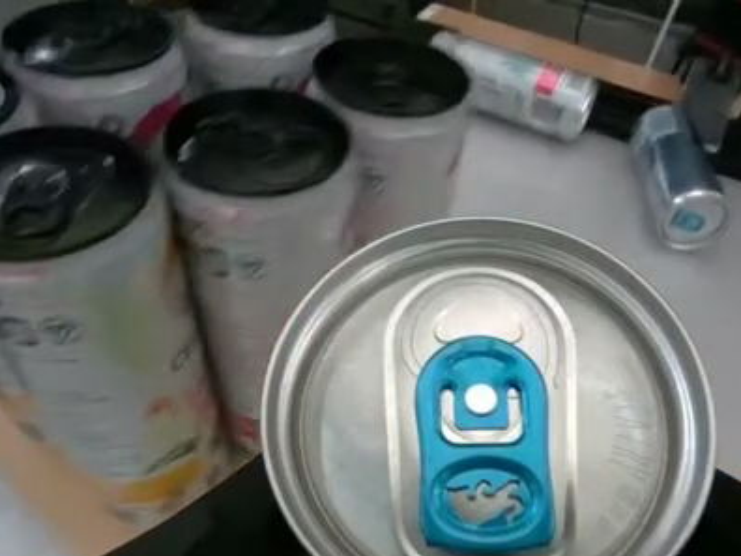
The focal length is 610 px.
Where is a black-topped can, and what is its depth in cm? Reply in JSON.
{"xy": [43, 204], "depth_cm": 14.7}
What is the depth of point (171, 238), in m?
0.165
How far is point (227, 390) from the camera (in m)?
0.227
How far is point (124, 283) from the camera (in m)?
0.152
